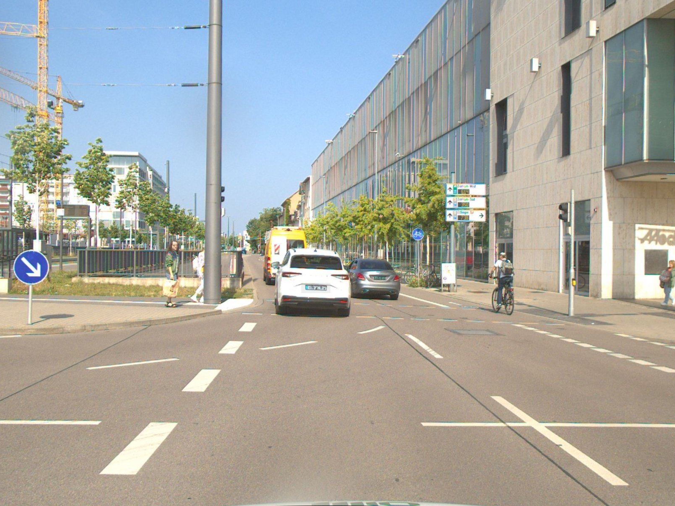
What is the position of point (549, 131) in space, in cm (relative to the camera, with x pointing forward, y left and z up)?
(2962, -920, 502)

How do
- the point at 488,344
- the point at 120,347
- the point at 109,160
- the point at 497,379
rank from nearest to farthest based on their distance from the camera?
the point at 497,379
the point at 120,347
the point at 488,344
the point at 109,160

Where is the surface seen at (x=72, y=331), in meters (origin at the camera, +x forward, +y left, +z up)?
(12.42, 4.86, -1.37)

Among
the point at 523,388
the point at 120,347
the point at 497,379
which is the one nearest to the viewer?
the point at 523,388

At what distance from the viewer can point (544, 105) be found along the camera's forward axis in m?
30.2

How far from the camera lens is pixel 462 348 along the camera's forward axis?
11970 mm

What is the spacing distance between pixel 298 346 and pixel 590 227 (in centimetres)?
1768

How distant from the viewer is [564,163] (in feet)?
92.7

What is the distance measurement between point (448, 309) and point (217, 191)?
320 inches

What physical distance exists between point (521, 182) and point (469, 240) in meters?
16.0

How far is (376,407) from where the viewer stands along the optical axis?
23.2 feet

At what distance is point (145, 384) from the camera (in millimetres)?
8051

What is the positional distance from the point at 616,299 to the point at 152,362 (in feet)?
66.2

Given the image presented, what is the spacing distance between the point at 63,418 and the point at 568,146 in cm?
2543

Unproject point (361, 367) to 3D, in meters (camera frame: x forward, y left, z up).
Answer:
(9.70, -0.35, -1.55)

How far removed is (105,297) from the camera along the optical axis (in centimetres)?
2182

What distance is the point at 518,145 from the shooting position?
32.9 m

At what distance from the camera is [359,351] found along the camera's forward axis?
11.2 metres

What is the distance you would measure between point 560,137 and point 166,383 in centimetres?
2418

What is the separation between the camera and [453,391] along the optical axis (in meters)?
8.15

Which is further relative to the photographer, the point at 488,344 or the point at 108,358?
the point at 488,344

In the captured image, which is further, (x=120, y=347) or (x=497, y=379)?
(x=120, y=347)

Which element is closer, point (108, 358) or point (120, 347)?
point (108, 358)
